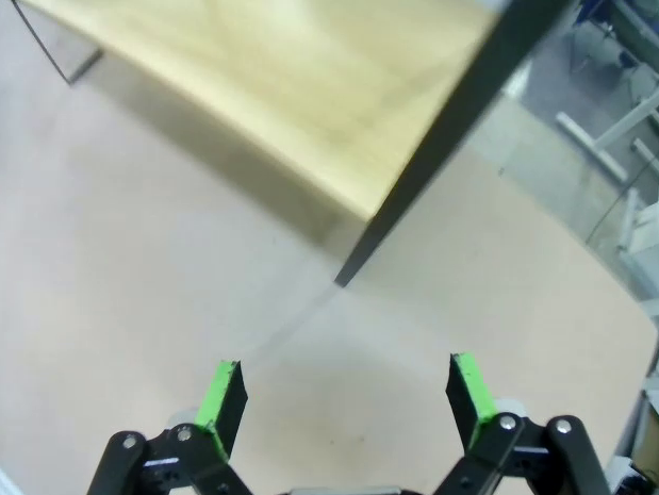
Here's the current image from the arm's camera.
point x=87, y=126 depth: 36.1 cm
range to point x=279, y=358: 32.6 cm
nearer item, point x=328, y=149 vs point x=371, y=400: Point x=328, y=149
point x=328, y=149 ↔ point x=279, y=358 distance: 20.2 cm
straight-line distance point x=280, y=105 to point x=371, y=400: 25.6 cm
